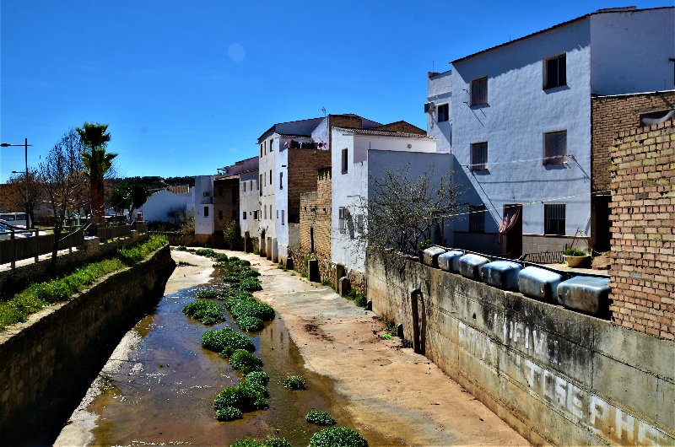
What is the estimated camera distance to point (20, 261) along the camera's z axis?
17000mm

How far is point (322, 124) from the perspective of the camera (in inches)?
1804

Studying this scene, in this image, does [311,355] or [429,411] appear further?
[311,355]

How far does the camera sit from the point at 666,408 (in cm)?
741

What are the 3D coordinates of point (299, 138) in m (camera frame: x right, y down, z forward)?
(-3.51, -7.93, 47.41)

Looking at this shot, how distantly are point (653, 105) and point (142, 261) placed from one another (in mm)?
27128

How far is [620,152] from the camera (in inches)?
343

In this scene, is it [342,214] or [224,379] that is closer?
[224,379]

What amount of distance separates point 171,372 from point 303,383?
470 centimetres

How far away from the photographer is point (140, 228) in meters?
41.3

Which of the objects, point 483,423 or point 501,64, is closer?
point 483,423

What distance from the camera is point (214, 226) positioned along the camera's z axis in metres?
63.6

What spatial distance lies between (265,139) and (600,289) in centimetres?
4541

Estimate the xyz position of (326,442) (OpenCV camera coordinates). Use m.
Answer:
(-0.25, 4.88, 11.28)

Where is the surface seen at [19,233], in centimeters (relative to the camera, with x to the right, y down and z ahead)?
(-1078, 33, 1719)

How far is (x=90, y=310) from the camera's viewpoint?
1820cm

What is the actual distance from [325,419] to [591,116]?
15973 millimetres

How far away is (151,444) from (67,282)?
8.57m

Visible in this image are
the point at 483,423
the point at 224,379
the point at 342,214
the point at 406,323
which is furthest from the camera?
the point at 342,214

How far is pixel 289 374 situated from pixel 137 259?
17568 millimetres

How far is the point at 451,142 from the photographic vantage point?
27578 mm

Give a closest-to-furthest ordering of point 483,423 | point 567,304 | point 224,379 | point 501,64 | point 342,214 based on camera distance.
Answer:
point 567,304 → point 483,423 → point 224,379 → point 501,64 → point 342,214

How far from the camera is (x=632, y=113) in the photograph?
19.2m
